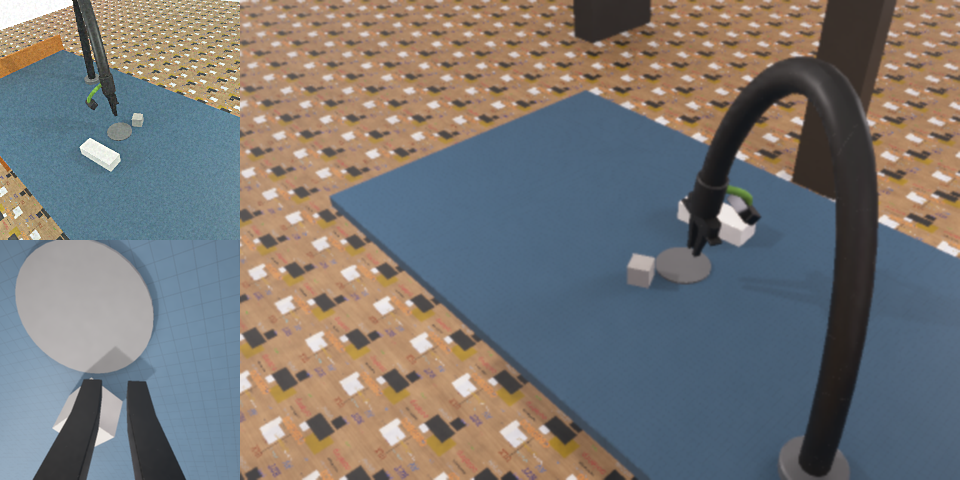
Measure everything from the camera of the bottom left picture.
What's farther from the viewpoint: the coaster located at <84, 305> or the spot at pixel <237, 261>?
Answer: My answer is the coaster located at <84, 305>.
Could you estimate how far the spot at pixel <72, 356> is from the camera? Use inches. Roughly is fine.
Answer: It's roughly 7 inches from the lens.
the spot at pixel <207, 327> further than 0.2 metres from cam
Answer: No.
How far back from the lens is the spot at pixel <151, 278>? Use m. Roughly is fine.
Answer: It's roughly 0.13 metres from the lens.
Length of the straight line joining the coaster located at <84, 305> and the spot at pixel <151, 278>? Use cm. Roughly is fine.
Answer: Just about 5 centimetres.
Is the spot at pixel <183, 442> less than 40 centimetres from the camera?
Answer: Yes.
